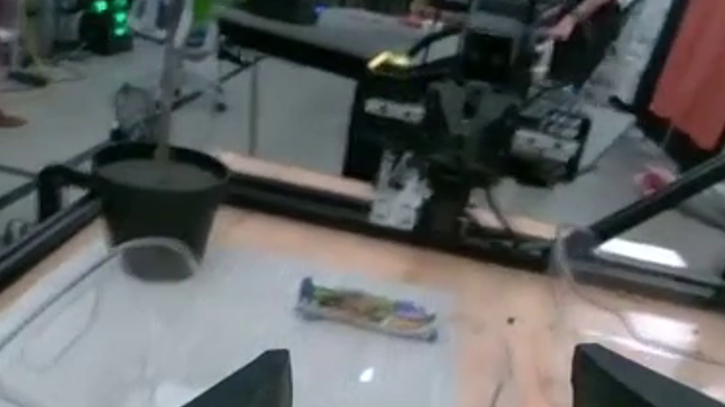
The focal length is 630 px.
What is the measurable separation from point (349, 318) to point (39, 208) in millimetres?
369

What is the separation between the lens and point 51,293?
0.52m

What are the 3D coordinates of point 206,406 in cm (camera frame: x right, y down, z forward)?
(-2.0, 2.6, 8.0)

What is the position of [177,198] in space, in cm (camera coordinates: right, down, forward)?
(-15.4, -0.3, 52.7)

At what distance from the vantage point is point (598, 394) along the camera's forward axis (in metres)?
0.09

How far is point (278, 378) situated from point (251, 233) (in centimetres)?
61.2

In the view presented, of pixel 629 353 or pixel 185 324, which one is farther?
pixel 629 353

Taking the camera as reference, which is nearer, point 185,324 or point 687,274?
point 185,324

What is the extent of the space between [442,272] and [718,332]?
0.32 meters

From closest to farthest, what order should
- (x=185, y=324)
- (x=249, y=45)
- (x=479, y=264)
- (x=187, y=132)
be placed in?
(x=185, y=324)
(x=479, y=264)
(x=249, y=45)
(x=187, y=132)

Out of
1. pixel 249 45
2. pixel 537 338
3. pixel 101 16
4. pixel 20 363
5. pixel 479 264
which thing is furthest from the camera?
pixel 101 16

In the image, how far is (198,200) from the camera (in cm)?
54.4

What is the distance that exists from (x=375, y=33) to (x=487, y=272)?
75.6cm

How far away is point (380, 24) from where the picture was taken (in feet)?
4.84

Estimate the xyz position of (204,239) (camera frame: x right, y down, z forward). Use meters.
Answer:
(-0.146, 0.034, 0.580)

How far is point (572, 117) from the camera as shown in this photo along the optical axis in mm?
511

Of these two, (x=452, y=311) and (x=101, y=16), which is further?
(x=101, y=16)

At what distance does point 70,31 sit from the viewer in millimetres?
4618

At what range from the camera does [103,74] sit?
4399 mm

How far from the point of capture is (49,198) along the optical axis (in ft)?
2.25

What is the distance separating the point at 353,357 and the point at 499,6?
0.31m

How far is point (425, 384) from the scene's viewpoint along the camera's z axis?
501 millimetres

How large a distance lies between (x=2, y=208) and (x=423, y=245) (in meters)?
2.27
